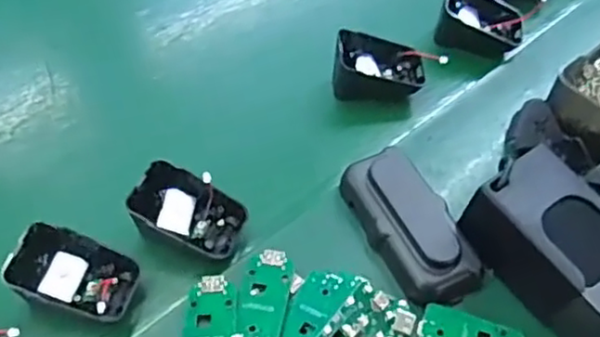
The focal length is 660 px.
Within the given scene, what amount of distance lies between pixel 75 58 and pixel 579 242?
1.887ft

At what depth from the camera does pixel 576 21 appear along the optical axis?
1.872ft

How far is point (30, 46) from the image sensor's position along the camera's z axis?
27.77 inches

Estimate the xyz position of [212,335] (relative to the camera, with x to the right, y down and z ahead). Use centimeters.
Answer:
(-4.9, 9.5, 37.3)

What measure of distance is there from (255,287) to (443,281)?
0.111 m

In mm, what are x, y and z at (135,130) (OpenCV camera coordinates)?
(-182, -42, 737)

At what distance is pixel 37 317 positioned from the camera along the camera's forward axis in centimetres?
40.2

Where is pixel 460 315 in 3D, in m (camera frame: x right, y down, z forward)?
(0.096, 0.088, 0.388)

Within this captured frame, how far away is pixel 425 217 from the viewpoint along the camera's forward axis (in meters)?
0.406

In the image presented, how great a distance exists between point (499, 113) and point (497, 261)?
0.456 ft

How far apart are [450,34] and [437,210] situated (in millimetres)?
186

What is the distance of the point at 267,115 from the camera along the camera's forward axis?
560mm

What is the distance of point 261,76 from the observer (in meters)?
0.556

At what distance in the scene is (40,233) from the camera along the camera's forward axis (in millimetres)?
383

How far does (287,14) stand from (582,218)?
1.002ft

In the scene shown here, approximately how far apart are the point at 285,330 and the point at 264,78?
0.249 meters

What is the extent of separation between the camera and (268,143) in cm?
56.2

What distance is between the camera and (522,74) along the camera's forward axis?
514 millimetres
